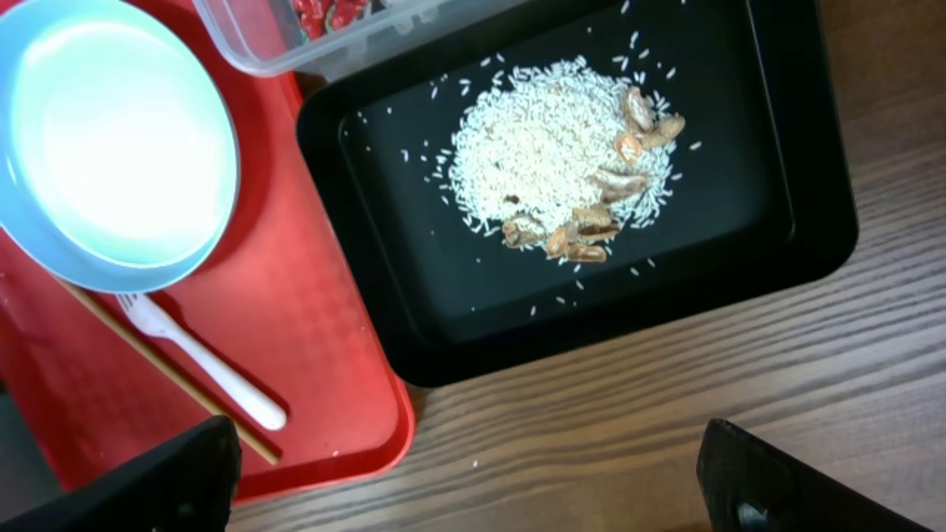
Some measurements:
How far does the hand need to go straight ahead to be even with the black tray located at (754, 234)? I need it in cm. Around 20.0 centimeters forward.
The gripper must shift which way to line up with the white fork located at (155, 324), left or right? Looks like left.
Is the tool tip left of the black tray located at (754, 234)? Yes
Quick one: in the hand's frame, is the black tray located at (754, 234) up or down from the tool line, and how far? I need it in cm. In the tool frame, the vertical correction needed to align with the black tray located at (754, 234) is 3.2 centimeters down.
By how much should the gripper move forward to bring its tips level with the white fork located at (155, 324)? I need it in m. Estimated 0.217 meters.
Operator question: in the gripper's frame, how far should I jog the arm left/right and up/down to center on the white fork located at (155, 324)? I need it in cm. Move the gripper 22.4 centimeters left and 10.8 centimeters down.
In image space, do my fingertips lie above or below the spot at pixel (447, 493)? The fingertips appear above the spot at pixel (447, 493) in the picture.
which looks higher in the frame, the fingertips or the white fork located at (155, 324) The white fork located at (155, 324) is higher in the frame.
